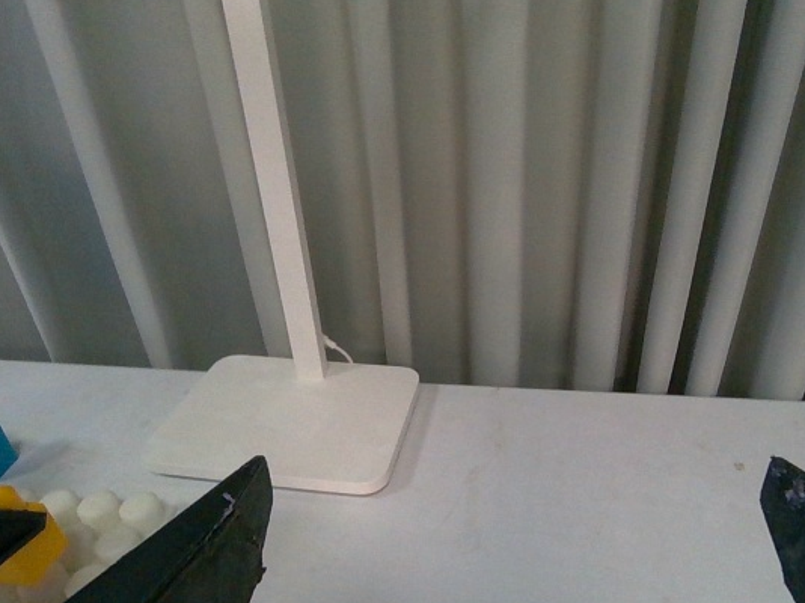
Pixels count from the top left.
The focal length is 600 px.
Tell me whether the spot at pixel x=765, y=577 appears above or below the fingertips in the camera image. below
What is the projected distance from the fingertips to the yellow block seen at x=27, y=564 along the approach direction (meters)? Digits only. 0.136
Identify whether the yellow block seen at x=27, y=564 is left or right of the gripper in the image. left
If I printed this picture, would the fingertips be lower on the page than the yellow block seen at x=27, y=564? no
